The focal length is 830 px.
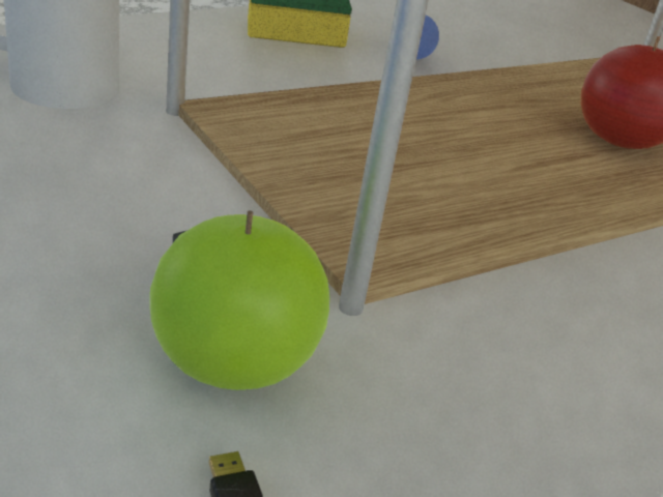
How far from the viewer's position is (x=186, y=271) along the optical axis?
1.084ft

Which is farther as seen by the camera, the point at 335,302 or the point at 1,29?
the point at 1,29

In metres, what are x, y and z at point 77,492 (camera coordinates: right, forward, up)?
(-0.095, 0.310, -0.091)

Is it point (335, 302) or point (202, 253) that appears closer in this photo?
point (202, 253)

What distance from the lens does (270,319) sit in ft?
1.070

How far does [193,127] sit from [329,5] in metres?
0.221

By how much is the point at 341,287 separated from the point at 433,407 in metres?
0.087

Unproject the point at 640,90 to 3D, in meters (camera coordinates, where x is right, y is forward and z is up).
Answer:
(0.216, 0.578, 0.110)

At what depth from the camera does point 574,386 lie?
1.317 feet

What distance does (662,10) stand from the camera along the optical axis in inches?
31.56

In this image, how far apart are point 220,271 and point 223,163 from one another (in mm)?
216

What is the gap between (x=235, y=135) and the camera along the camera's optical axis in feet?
1.808

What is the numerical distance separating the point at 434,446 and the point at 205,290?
0.120 m

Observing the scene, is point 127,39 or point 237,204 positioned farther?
point 127,39

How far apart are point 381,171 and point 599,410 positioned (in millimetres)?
152

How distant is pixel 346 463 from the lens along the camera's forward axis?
341 mm

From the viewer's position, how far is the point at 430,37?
718mm

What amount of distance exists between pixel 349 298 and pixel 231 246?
100 mm

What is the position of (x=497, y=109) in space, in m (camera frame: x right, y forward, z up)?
(0.131, 0.653, 0.110)

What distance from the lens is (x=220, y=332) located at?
0.324 metres

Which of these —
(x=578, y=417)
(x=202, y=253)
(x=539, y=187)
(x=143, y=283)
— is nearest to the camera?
(x=202, y=253)

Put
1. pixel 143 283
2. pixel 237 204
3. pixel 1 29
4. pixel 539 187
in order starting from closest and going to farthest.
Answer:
pixel 143 283 → pixel 237 204 → pixel 539 187 → pixel 1 29

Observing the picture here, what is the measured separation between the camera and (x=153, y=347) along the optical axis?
381mm
